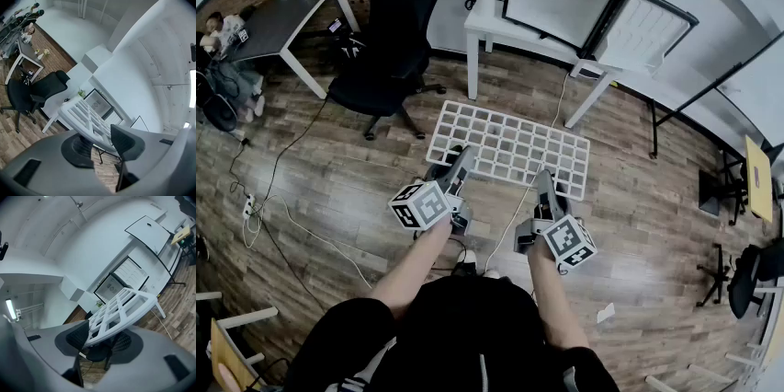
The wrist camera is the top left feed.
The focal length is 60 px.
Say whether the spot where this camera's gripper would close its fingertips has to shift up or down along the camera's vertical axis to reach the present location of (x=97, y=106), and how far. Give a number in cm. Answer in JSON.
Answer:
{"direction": "down", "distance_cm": 11.2}

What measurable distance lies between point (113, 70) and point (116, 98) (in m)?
0.694

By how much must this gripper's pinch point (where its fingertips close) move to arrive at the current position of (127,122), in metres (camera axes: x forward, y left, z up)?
(1.439, -0.878, -0.705)

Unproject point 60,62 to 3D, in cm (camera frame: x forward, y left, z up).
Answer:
(114.7, 92.0, 86.7)

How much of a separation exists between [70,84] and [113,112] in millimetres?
948

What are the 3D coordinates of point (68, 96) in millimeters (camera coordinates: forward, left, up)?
(1092, 585, 33)

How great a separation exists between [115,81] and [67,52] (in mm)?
1354

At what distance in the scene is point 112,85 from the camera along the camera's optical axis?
131.8cm

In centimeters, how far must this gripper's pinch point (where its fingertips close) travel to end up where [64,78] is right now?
110.1

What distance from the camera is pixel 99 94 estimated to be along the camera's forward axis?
0.846 meters

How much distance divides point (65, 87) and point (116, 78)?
1.134 m

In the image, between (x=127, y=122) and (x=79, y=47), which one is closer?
(x=79, y=47)

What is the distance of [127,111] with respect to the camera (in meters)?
1.447

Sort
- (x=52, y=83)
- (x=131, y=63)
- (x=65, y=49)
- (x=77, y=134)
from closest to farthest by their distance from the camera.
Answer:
(x=77, y=134) → (x=52, y=83) → (x=65, y=49) → (x=131, y=63)

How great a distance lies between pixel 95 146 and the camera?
4.838ft

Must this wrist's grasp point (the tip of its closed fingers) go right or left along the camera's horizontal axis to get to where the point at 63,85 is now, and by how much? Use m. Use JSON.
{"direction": "left", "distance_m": 0.634}

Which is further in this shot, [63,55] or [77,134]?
[63,55]

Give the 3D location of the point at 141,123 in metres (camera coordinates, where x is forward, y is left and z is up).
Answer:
(1.401, -1.306, -0.794)

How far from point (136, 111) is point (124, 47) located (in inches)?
79.51

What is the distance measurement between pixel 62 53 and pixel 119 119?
1990mm

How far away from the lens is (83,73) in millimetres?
1121

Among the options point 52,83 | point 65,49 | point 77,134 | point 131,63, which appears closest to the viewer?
point 77,134

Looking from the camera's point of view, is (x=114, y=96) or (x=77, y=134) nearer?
(x=77, y=134)

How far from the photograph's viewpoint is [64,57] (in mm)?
1154

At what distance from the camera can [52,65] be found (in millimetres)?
1097

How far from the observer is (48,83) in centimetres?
80.2

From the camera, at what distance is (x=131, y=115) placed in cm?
148.4
